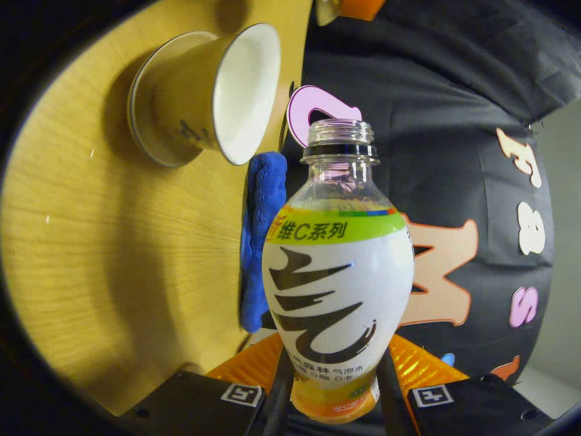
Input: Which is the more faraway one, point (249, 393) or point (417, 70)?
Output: point (417, 70)
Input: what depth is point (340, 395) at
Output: 8.0 cm
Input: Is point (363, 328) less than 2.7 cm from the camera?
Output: no
